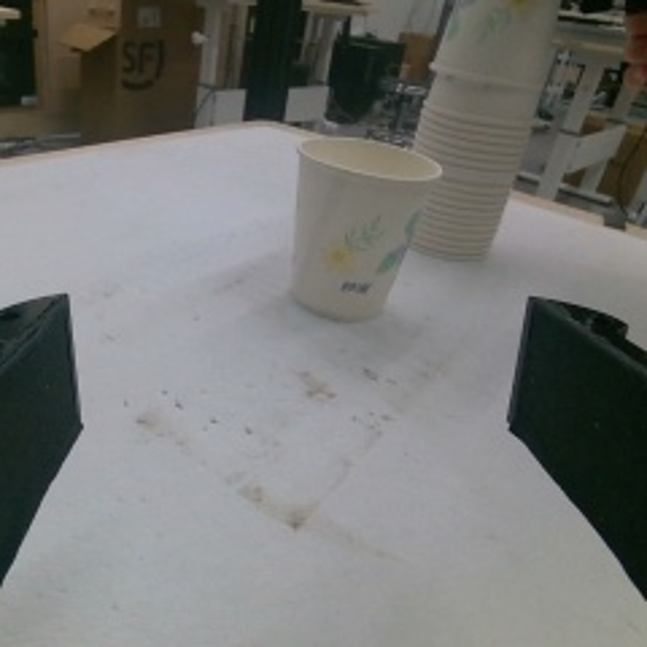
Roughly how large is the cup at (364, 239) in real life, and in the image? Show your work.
Real size ≈ 10.0 cm
Endpoints: (359, 318), (372, 140)
Size in the image = sqrt((372 - 359)^2 + (318 - 140)^2) = 178 px
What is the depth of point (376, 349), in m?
0.289
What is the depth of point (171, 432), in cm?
21.7
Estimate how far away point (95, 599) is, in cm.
15.6
